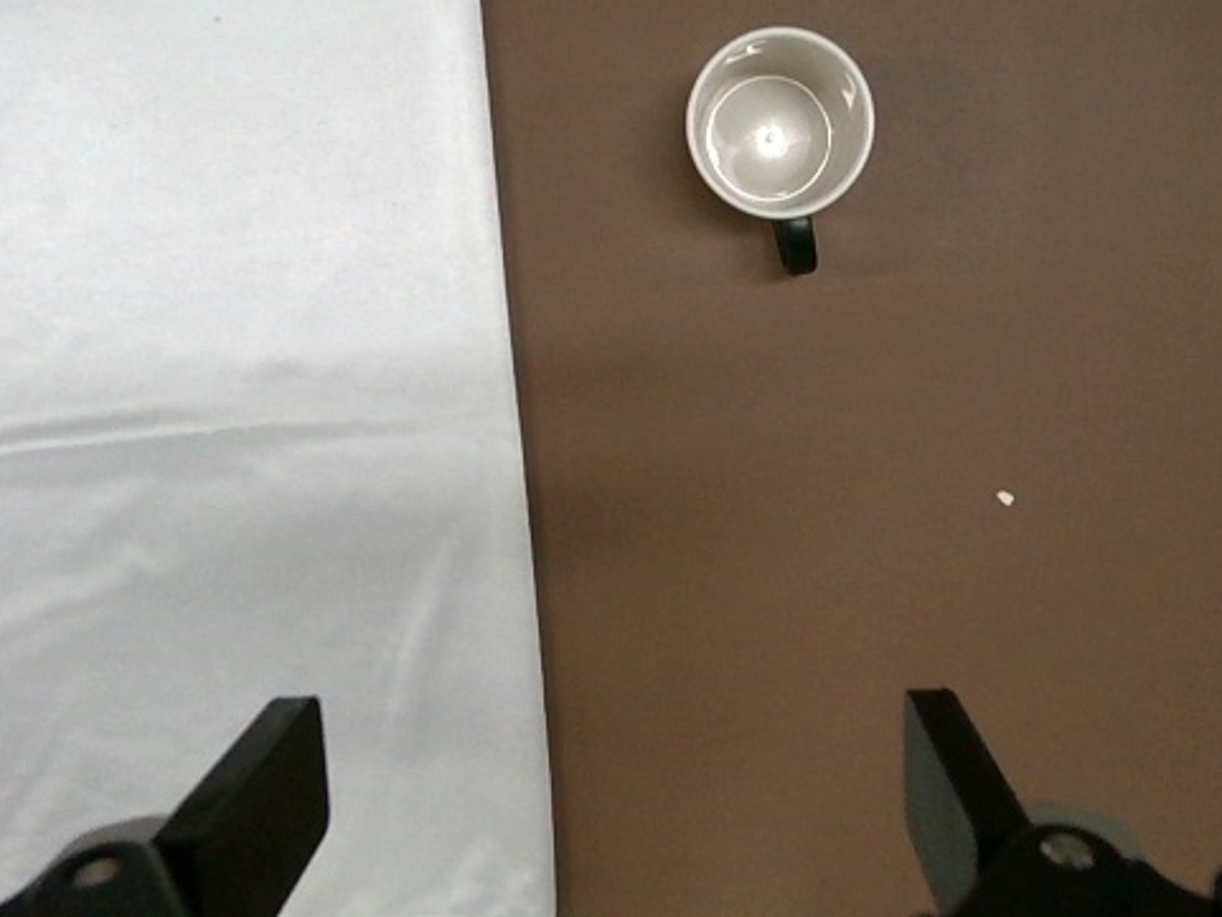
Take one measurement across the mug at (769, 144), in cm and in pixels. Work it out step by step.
Physical size ≈ 10.5 cm
Opposite edges: (739, 209), (821, 37)
Size in the image = √((821 - 739)² + (209 - 37)²) = 191 px
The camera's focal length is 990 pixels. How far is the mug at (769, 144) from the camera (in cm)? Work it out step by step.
Distance = focal length · physical size / size in the image = 990 · 10.5 / 191 = 54.4 cm
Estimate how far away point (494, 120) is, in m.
0.582
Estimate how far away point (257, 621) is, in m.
0.622
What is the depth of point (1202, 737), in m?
0.611
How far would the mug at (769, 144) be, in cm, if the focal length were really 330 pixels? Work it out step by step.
Distance = focal length · physical size / size in the image = 330 · 10.5 / 191 = 18.1 cm
